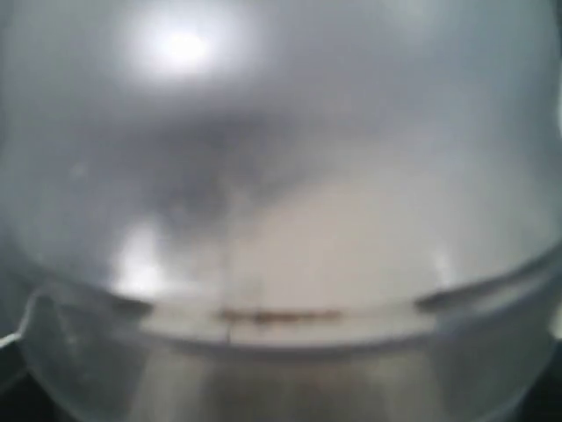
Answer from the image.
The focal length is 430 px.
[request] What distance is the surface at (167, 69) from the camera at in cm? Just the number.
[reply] 25.8
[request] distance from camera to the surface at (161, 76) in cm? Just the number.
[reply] 25.8
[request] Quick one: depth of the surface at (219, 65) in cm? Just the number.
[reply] 25.7
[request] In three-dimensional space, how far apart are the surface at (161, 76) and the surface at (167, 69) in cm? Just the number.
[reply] 0.6
